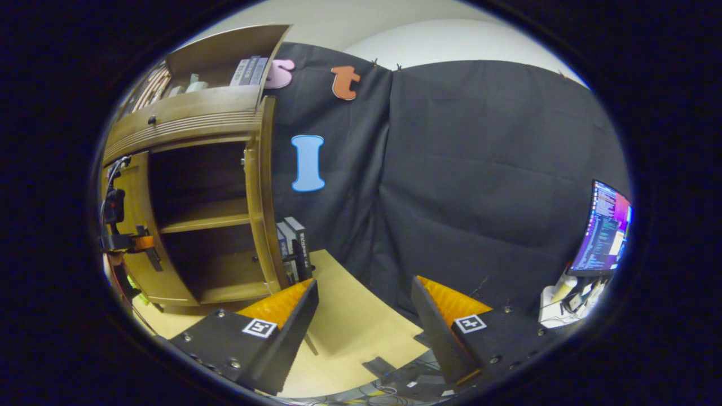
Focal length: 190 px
Q1. Need the farther of the surface at (481, 142) and the light table at (349, 322) from the camera.
A1. surface at (481, 142)

Q2. Need the farther of the surface at (403, 74) and the surface at (232, 216) from the camera.
A2. surface at (403, 74)

Q3. Need the farther of the surface at (313, 260) and the surface at (358, 296) from the camera.
A3. surface at (313, 260)

Q4. Need the farther of the surface at (487, 201) and the surface at (306, 202) from the camera.
A4. surface at (306, 202)

Q5. Estimate, in the real 3D scene, the distance from the surface at (481, 142) to the surface at (358, 296). I need it in mm. Number only.
A5. 797

Q6. How far apart are the surface at (487, 201) and the light table at (349, 322) in real space, point to point? I need it in mm. Number only.
A6. 674

Q7. Give the 3D distance separating the surface at (306, 202) and the surface at (232, 216). I need it in mm. Number only.
A7. 435

